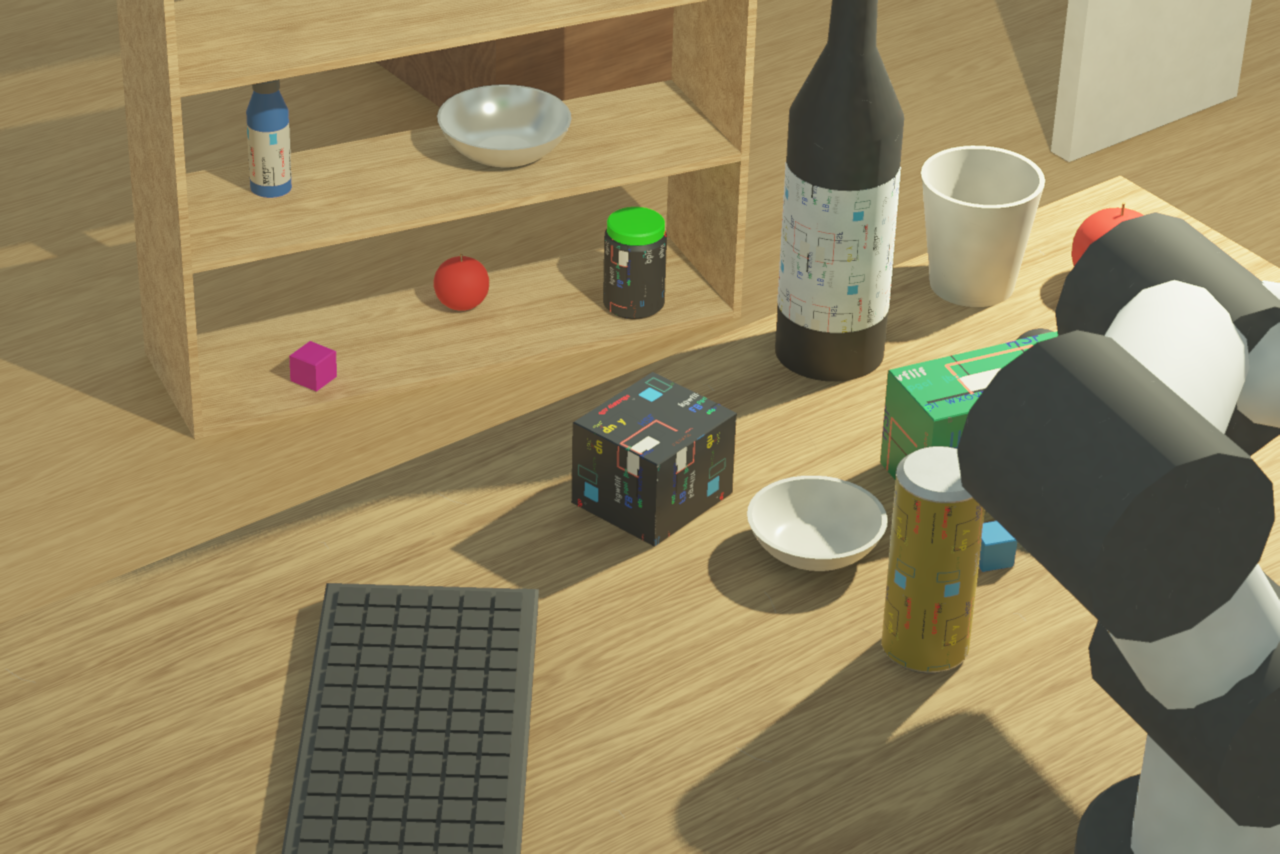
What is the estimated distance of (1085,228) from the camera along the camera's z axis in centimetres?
215.9

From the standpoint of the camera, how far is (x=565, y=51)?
389.0 centimetres

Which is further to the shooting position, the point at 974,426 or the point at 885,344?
the point at 885,344

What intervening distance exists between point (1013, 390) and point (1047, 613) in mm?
447

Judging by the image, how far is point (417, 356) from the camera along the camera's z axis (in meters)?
3.481

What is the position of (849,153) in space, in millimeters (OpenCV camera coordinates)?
(136, -178, 1978)

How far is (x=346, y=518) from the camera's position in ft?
6.355

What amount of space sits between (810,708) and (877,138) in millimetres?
402

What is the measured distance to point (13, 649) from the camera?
1.820 m

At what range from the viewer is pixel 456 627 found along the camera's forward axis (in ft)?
5.990

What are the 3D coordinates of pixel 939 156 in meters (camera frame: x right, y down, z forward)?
(0.212, -0.192, 2.160)

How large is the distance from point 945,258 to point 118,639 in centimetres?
66.2

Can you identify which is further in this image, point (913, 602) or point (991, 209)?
point (991, 209)

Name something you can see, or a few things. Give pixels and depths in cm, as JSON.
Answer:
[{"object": "box", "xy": [653, 458], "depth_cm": 188.9}, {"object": "cup", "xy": [978, 221], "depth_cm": 211.0}]

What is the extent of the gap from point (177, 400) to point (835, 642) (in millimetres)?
1676

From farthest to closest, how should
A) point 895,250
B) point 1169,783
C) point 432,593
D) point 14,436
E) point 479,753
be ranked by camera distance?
point 895,250 > point 14,436 > point 432,593 > point 479,753 > point 1169,783

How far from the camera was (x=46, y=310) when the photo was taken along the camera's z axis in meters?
3.560

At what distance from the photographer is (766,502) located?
1.929 meters
